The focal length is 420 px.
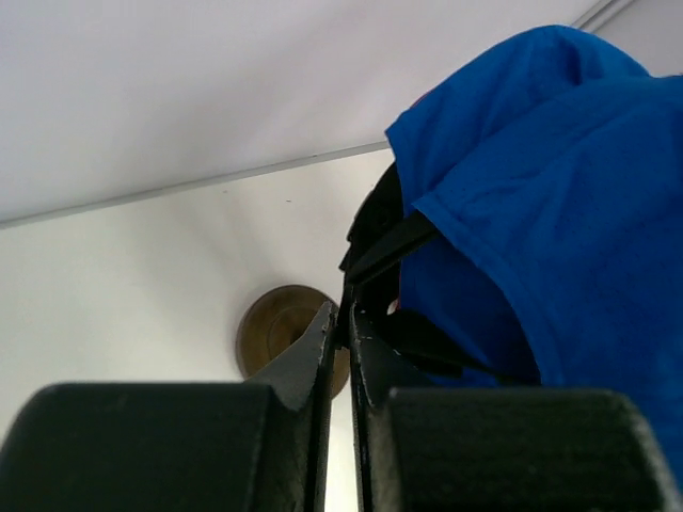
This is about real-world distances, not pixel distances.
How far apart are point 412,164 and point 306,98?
37.9cm

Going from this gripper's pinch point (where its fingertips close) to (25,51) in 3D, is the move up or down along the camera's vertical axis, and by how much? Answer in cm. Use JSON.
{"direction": "up", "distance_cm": 14.6}

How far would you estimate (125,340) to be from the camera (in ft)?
1.407

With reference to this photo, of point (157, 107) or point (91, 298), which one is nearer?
point (157, 107)

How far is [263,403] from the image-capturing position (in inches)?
1.38

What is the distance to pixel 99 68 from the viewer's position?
299 millimetres

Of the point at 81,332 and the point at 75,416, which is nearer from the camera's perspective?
the point at 75,416

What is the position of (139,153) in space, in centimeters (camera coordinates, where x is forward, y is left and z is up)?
(42.0, 19.9, 10.5)

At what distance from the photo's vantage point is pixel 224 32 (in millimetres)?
325

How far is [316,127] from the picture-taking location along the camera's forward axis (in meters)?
0.568

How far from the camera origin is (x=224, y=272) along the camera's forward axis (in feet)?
1.669

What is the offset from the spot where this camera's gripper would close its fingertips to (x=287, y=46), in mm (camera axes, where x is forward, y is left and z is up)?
(229, 43, 210)

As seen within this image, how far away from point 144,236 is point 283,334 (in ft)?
0.641

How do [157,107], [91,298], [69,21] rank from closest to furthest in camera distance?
[69,21], [157,107], [91,298]

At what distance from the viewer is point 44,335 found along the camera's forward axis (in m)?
0.397

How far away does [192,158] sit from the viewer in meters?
0.483

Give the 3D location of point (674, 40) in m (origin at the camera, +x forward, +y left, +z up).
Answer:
(0.589, -0.489, 0.312)

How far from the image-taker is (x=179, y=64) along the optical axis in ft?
1.096

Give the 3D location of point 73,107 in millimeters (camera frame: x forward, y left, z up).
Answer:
(321, 203, 116)

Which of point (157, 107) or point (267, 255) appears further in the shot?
point (267, 255)

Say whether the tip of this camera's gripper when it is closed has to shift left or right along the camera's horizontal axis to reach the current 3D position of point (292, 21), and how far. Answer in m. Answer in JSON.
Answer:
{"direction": "left", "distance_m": 0.035}

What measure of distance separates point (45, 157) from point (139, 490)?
41.9 cm

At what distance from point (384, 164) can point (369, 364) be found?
2.208ft

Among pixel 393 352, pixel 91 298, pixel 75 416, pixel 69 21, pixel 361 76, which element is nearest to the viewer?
pixel 75 416

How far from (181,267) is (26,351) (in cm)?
16.5

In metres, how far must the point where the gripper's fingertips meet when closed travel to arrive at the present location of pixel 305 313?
0.388

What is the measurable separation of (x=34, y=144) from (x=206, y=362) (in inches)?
10.29
